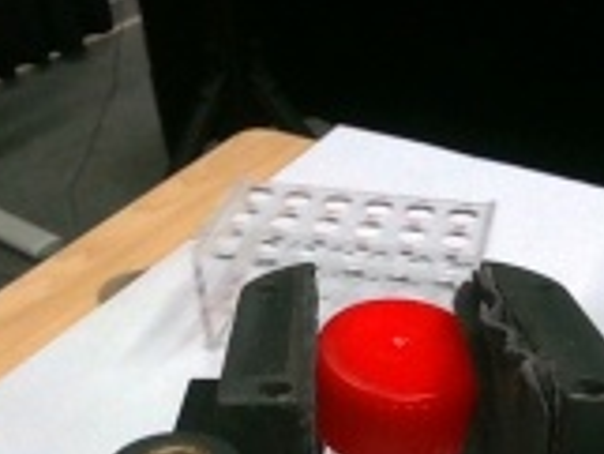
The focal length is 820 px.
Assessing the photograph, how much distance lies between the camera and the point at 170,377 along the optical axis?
46.0cm

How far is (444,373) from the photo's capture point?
8.9 cm

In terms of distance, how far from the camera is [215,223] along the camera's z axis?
1.510 ft

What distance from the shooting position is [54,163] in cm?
205.1

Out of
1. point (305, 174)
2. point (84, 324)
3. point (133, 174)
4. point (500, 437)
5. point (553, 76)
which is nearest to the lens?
point (500, 437)

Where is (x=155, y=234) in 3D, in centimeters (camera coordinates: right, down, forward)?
(-11.1, 0.7, 62.8)

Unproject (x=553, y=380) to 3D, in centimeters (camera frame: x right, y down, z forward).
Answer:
(2.3, 1.4, 7.3)

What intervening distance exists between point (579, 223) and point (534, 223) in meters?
0.031

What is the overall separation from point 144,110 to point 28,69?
0.498m

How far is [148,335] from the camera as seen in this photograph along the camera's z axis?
49.2cm

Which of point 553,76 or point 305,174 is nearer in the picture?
point 305,174

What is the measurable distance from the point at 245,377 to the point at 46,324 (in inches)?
19.43

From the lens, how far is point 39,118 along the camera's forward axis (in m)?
2.292

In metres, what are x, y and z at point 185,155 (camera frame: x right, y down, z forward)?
(-0.237, -0.142, 1.701)

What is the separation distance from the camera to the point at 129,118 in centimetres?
223.2

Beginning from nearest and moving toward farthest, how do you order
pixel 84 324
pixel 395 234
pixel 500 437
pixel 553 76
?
pixel 500 437 → pixel 395 234 → pixel 84 324 → pixel 553 76

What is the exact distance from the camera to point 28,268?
5.441 feet

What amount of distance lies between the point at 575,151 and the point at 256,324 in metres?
1.228

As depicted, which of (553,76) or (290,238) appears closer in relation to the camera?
(290,238)

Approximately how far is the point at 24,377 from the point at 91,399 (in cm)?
4.9

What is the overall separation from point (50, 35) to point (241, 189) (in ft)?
7.492

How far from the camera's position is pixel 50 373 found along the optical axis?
1.536 ft

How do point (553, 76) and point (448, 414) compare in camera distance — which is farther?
point (553, 76)
